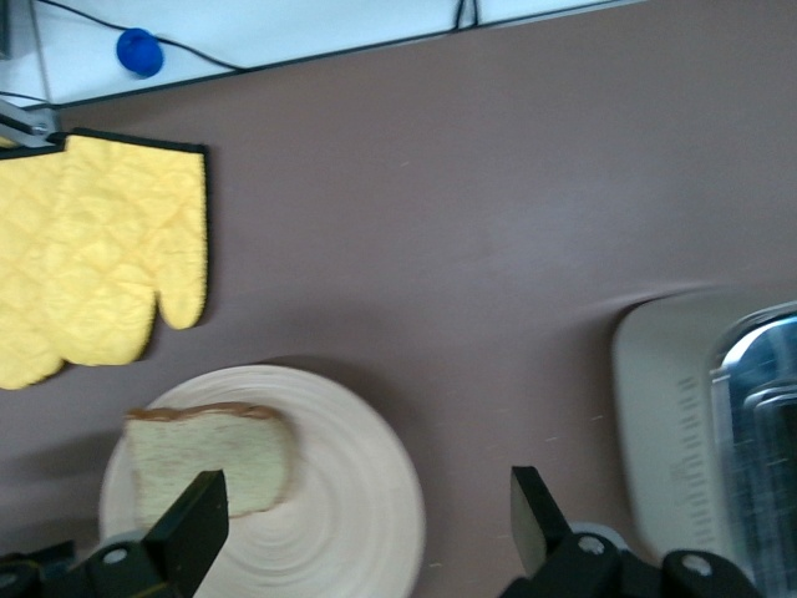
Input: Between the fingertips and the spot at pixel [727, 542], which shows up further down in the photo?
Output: the spot at pixel [727, 542]
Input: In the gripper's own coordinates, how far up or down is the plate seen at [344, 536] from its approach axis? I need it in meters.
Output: down by 0.204 meters
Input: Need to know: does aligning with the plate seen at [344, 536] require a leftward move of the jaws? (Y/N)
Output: Y
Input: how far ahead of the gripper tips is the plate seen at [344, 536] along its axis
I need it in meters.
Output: 0.283 meters
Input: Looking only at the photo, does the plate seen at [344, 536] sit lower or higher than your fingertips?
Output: lower
